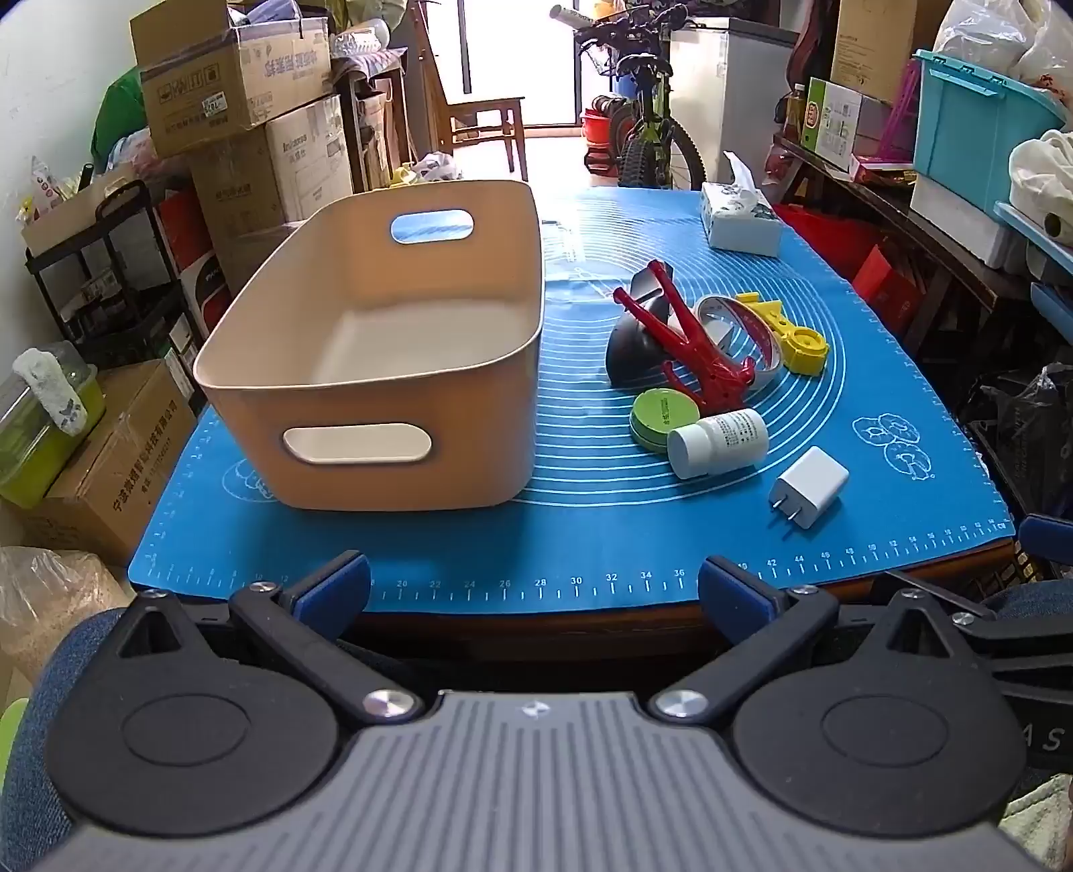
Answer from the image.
Would the tape roll need a longer hook than the white charger to pull it in to the camera?

yes

To slide the beige bin seen at (334, 396) toward the centre of the photo, which side of it should you push on, right or left?

left

Set down on a tray, which would leave less free space on it, the beige bin seen at (334, 396) or the white charger?

the beige bin

Is it a mistake to think the beige bin seen at (334, 396) is larger in real life than the white charger?

no

Relative to the tape roll, does the white charger belong to the background or the foreground of the shot?

the foreground

Which is safer from a crop that removes the top part of the photo, the white charger or the tape roll?

the white charger

